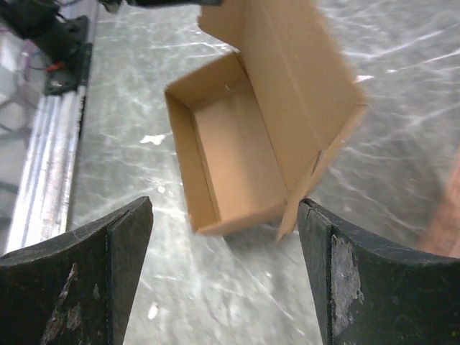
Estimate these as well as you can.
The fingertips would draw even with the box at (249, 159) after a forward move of 13.5 cm.
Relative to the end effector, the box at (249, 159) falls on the right.
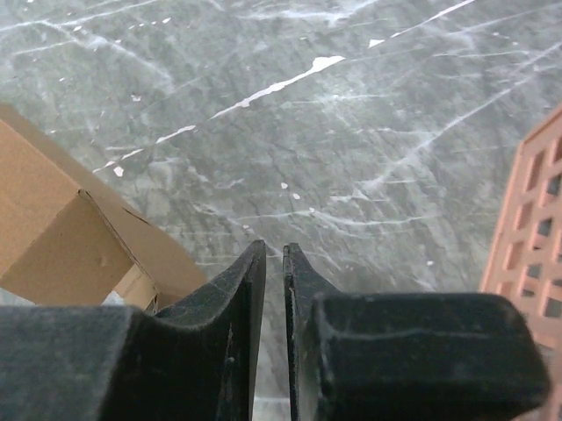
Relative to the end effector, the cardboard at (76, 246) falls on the left.
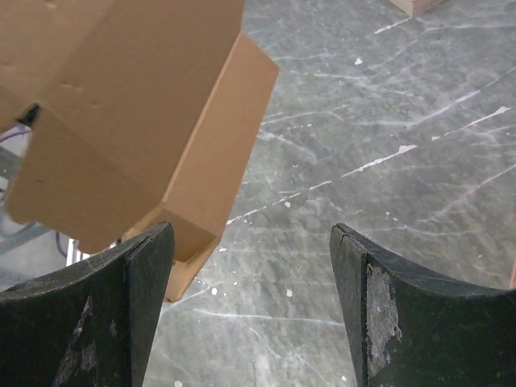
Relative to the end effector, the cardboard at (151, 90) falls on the left.
